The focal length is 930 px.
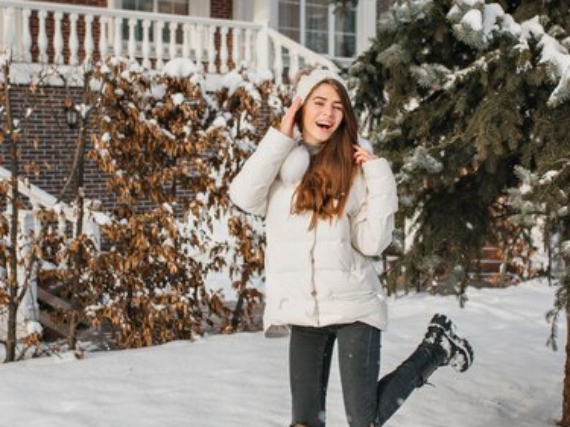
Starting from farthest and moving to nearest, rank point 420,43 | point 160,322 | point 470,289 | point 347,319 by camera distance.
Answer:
point 470,289, point 160,322, point 420,43, point 347,319

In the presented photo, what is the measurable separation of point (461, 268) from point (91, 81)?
3251 mm

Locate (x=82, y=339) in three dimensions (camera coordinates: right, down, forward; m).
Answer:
(-1.71, 1.07, 7.89)

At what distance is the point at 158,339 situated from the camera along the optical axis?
23.5ft

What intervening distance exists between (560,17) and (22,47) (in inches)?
383

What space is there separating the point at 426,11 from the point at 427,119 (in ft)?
1.91

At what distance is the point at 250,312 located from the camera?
7849 mm

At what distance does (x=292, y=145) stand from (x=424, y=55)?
1846mm

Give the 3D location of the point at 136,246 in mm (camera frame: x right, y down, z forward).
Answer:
(-1124, 252, 7020)

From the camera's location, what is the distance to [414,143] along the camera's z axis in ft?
17.4

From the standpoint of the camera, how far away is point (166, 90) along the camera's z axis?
7353 millimetres

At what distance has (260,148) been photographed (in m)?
3.71

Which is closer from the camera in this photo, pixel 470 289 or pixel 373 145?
pixel 373 145

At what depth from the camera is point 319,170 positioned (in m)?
3.74

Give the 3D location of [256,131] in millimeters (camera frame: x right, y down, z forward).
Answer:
(-245, -695, 7898)

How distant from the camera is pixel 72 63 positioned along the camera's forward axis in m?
12.4

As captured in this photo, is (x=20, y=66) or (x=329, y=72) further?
(x=20, y=66)

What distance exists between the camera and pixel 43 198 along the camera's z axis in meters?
7.70

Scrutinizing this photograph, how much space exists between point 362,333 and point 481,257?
7.09 ft

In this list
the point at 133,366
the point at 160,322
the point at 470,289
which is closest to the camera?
the point at 133,366

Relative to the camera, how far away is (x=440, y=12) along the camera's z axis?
196 inches

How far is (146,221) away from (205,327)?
4.70ft

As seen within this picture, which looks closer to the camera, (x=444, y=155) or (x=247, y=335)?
(x=444, y=155)
